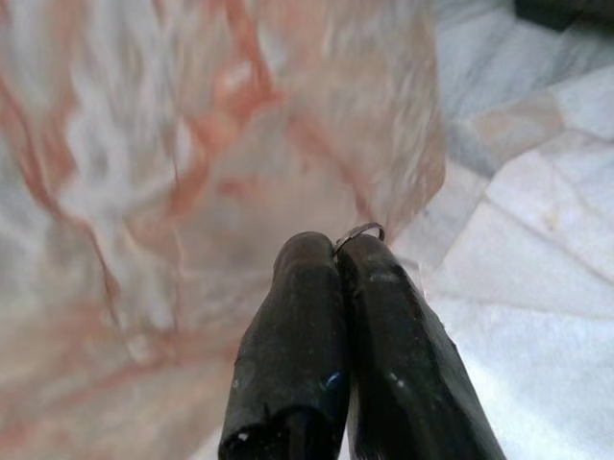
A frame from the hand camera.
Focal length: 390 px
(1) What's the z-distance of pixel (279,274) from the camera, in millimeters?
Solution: 69mm
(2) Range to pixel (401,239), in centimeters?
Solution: 83.1cm
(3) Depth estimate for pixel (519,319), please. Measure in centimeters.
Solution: 70.7cm
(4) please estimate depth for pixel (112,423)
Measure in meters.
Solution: 0.395m
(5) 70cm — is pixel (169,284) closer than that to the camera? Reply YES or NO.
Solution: YES
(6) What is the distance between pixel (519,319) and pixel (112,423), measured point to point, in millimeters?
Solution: 669mm
